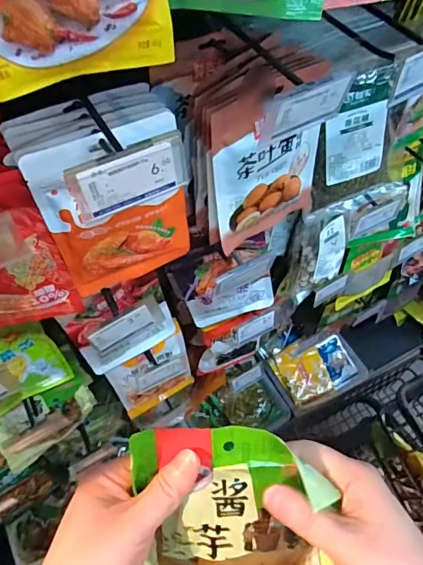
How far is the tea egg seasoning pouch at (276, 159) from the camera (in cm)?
44.3
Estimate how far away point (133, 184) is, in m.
0.291
